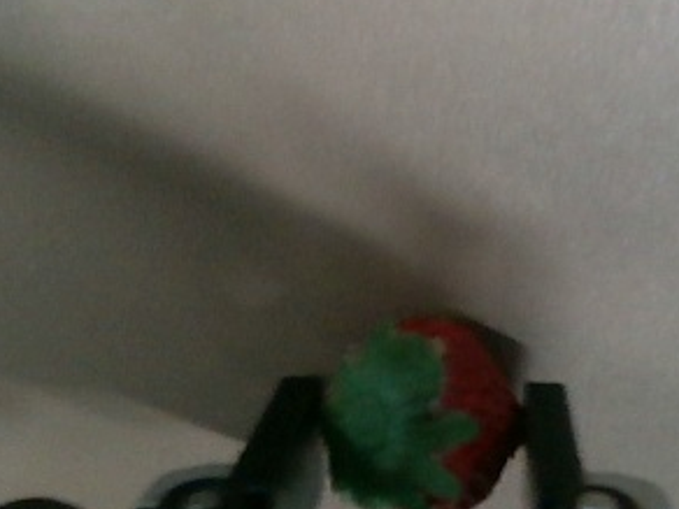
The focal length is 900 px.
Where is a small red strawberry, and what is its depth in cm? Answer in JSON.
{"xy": [419, 405], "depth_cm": 13.9}
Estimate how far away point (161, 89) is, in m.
0.138
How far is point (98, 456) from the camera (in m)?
0.158
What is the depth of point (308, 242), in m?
0.148
